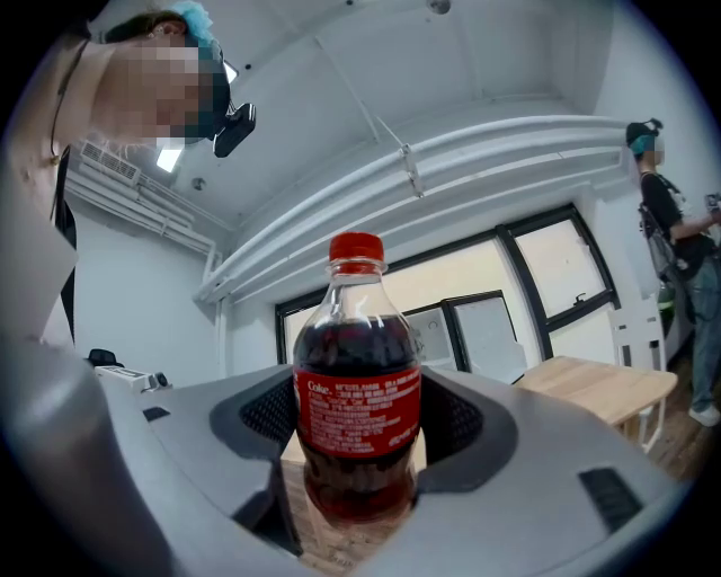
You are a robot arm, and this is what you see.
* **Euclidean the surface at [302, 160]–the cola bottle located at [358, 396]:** 2.41 metres
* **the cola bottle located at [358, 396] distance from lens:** 0.05 metres
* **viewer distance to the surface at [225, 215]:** 2.22 metres
